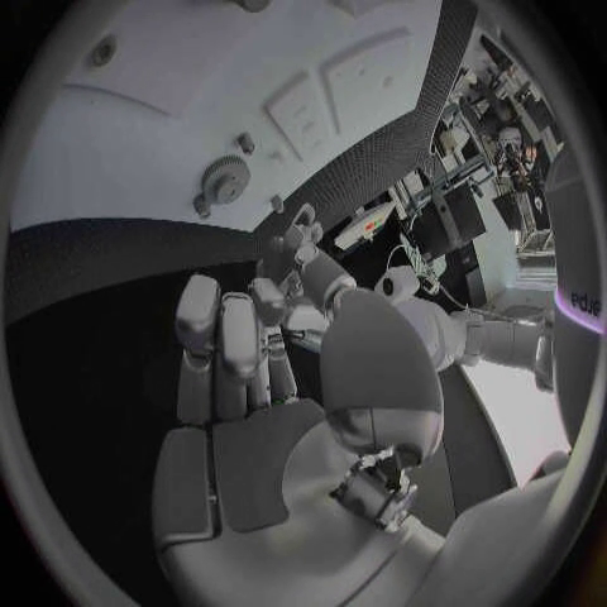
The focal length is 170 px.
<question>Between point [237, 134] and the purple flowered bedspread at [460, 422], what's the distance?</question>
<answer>I can't answer that: there isn't a purple flowered bedspread in the photo.</answer>
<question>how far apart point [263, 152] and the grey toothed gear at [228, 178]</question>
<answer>The segment joining point [263, 152] and the grey toothed gear at [228, 178] has a length of 53 millimeters.</answer>
